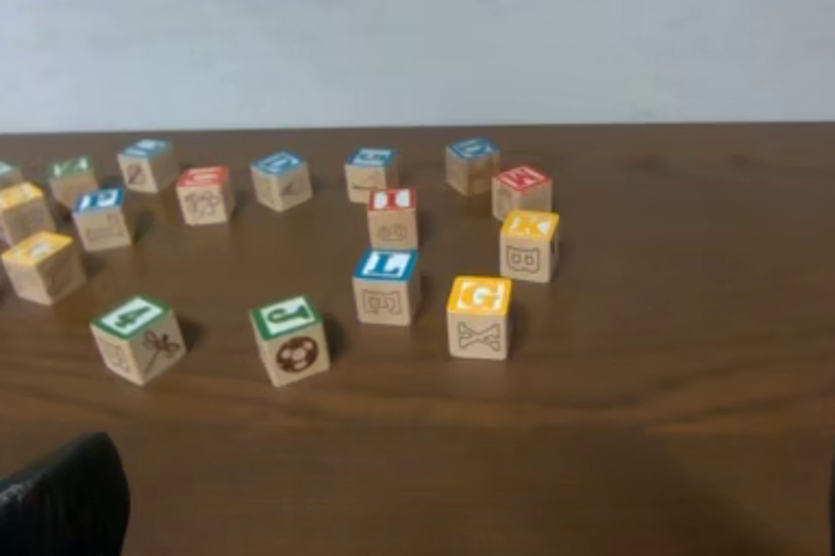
To wedge a folded napkin into the gap between the yellow block near 479,296 and the wooden cube near 135,331, which side of the yellow block near 479,296 should it go against, from the camera's view: right or left? Left.
To drop the wooden cube near 135,331 out of the shot soonest, which way should the camera pan, right or left? Right.
